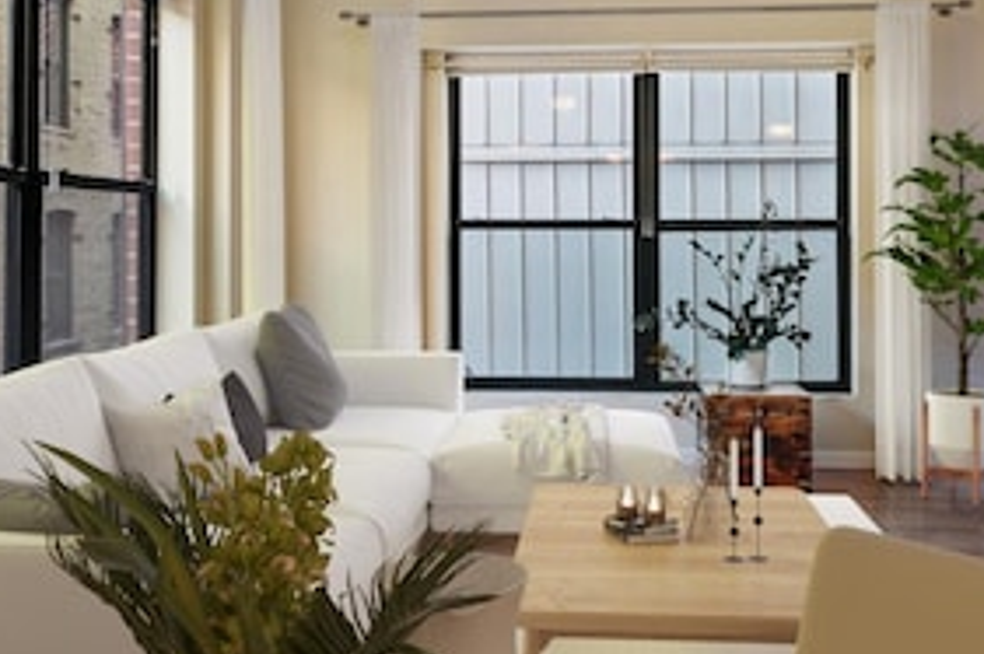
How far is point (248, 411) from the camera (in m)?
3.59
